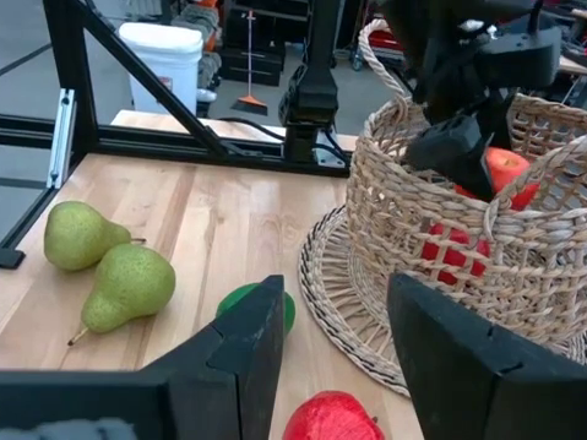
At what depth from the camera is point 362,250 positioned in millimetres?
436

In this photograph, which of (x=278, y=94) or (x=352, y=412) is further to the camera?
(x=278, y=94)

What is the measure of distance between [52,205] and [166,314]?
0.255 metres

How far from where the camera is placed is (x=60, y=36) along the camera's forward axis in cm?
54.2

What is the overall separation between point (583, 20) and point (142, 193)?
4.097 m

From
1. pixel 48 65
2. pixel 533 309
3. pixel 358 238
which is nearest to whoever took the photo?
pixel 533 309

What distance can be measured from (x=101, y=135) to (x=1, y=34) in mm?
3741

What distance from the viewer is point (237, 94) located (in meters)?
3.008

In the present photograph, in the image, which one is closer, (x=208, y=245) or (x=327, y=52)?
(x=208, y=245)

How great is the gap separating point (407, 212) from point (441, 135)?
0.253ft

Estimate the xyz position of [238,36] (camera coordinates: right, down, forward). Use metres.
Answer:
(-0.472, -1.571, 3.371)

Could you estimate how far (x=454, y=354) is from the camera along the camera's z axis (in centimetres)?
6.9

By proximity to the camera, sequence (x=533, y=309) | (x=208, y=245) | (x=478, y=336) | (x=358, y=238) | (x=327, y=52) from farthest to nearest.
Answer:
(x=327, y=52) > (x=208, y=245) > (x=358, y=238) > (x=533, y=309) > (x=478, y=336)

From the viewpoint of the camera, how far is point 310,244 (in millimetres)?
542

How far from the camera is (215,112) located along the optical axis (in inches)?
106.12

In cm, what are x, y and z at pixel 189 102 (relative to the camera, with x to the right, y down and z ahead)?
(-60.2, -68.0, 228.4)

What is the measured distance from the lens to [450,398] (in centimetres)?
7.1

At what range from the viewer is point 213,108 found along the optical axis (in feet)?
9.039

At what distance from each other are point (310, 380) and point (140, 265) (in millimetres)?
200

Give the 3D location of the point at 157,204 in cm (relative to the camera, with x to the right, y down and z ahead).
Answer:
(-19.7, -2.3, 57.3)

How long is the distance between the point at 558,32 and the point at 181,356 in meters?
0.371

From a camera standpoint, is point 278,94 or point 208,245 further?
point 278,94

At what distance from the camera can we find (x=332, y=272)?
1.657 ft
